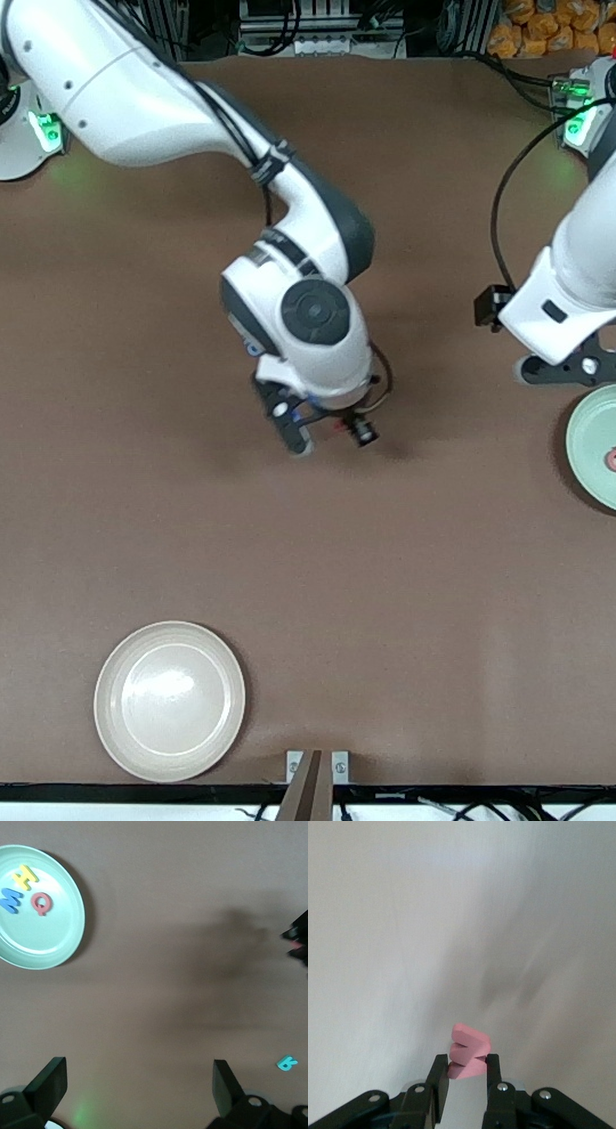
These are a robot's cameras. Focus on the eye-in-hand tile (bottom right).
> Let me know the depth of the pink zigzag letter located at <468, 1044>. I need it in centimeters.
14.3 cm
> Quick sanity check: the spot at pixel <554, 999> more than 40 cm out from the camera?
nope
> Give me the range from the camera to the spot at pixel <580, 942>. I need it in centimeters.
18.8 cm
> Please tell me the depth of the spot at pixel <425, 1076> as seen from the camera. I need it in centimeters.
22.5 cm
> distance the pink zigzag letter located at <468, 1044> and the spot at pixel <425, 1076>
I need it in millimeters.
103 mm
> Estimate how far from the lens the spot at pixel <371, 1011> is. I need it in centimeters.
21.5 cm
